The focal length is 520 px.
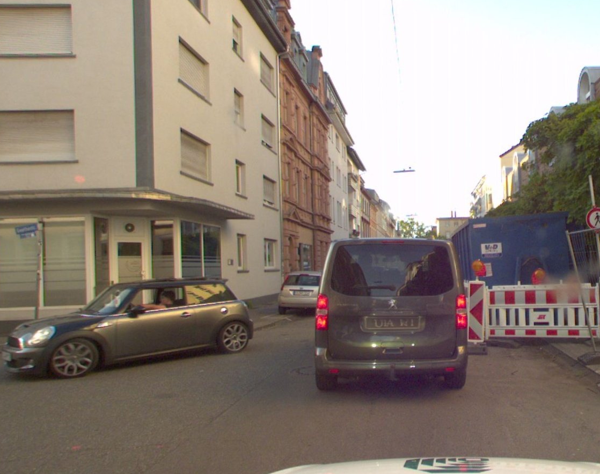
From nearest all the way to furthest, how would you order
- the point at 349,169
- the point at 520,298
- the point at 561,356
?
1. the point at 561,356
2. the point at 520,298
3. the point at 349,169

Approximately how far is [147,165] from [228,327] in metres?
6.66

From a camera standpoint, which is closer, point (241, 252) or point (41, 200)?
point (41, 200)

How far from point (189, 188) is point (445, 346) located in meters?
12.9

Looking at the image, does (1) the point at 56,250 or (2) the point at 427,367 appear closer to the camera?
(2) the point at 427,367

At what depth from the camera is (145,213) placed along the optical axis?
1595cm

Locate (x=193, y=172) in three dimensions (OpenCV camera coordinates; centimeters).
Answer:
(-307, -199, 1807)

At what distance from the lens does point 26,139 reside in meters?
16.0

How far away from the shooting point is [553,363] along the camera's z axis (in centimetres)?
730

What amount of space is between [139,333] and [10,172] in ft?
28.6

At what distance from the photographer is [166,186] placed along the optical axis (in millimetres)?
15885

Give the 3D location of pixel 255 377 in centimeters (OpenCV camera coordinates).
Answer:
(-52, 191, 752)

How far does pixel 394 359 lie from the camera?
18.8 feet

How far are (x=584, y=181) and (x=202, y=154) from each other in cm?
1294

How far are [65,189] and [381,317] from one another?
1180 cm

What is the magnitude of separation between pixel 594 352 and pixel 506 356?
5.06 ft

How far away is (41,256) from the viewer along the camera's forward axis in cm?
1557

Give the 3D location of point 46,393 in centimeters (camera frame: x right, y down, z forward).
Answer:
(-307, 200, 772)

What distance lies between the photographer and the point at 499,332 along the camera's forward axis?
9.34m

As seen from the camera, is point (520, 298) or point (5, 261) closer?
point (520, 298)

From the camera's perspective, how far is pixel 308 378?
7124 millimetres

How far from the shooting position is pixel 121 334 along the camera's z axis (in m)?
8.96

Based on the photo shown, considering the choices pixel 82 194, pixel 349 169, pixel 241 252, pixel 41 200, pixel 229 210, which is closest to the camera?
pixel 82 194
